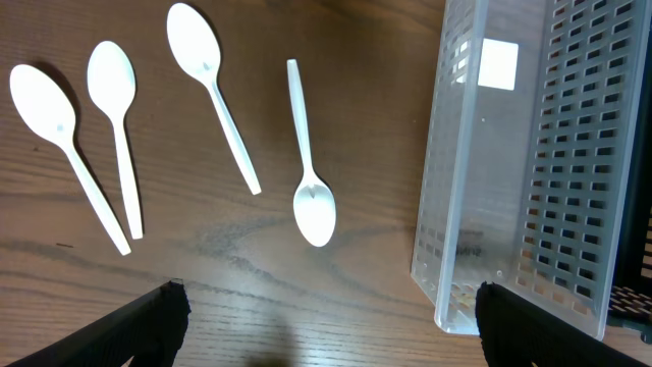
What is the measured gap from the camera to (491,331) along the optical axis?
87 millimetres

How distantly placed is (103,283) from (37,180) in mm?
102

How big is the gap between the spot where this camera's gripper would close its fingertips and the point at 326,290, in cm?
22.3

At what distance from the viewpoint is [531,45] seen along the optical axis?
32.1cm

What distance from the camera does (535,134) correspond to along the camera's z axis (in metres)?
0.32

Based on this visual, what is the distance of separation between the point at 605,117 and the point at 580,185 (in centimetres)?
5.5

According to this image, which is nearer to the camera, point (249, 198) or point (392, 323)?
point (249, 198)

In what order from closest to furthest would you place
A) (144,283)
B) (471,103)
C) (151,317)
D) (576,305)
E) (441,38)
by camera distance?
1. (151,317)
2. (471,103)
3. (576,305)
4. (144,283)
5. (441,38)

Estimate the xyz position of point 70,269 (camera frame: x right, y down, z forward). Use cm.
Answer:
(-22.1, 7.3, 28.0)

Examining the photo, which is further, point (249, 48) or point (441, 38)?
point (441, 38)

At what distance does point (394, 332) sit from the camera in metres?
0.32

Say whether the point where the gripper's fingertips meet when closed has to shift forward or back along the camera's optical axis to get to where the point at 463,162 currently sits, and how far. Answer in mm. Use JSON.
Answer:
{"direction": "forward", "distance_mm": 133}

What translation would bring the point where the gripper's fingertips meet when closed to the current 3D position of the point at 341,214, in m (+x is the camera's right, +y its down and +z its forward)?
(0.013, -0.006, 0.212)

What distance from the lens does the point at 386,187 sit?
311 millimetres

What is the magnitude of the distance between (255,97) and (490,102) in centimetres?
22.3

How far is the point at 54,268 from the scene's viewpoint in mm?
278

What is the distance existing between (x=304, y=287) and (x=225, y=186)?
117mm

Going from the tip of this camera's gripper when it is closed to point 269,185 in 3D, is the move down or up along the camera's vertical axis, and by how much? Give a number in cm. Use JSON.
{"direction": "up", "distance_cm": 3.3}

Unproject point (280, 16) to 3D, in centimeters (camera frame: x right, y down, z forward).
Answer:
(-4.3, -14.8, 29.2)

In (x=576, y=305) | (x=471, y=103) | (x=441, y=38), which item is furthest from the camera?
(x=441, y=38)

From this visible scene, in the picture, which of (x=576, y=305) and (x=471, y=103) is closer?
(x=471, y=103)

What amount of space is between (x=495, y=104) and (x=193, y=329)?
1.157 ft

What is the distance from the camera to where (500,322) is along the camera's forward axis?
0.08 m

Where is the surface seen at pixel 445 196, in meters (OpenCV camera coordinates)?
(0.089, 0.009, 0.252)

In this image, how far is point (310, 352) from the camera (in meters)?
0.31

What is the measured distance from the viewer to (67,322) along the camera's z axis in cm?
28.2

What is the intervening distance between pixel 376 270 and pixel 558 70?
0.823 feet
